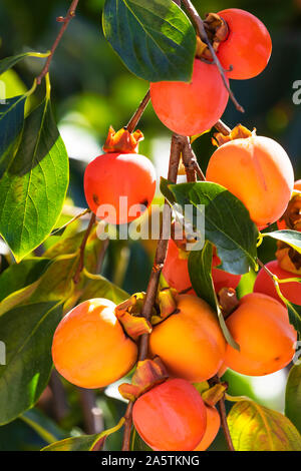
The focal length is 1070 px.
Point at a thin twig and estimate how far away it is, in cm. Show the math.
Location: (161, 247)
Opposite edges: (140, 359), (177, 136)
Size in pixels = sqrt((177 - 140)**2 + (359 - 136)**2) = 226 px
Actual size ~ 17.6 cm
Depth = focal length * actual size / size in pixels = 1070 * 17.6 / 226 = 83.3 cm
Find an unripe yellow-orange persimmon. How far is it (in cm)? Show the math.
Location: (92, 345)
Opposite edges: (86, 301), (98, 387)
Size in pixels = sqrt((98 - 86)**2 + (387 - 301)**2) = 87 px
Actual size ~ 6.6 cm
Depth = focal length * actual size / size in pixels = 1070 * 6.6 / 87 = 81.2 cm
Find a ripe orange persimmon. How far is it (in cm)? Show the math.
Location: (255, 175)
Opposite edges: (225, 143), (285, 207)
Size in pixels = sqrt((285 - 225)**2 + (207 - 143)**2) = 88 px
Actual size ~ 6.5 cm
Depth = focal length * actual size / size in pixels = 1070 * 6.5 / 88 = 79.0 cm
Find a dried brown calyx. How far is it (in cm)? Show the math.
Location: (233, 135)
Opposite edges: (212, 141), (255, 129)
Size in pixels = sqrt((255 - 212)**2 + (141 - 129)**2) = 45 px
Actual size ~ 3.5 cm
Depth = focal length * actual size / size in pixels = 1070 * 3.5 / 45 = 83.2 cm
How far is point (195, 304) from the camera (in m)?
0.829
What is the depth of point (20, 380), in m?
0.923
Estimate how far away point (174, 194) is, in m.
0.767
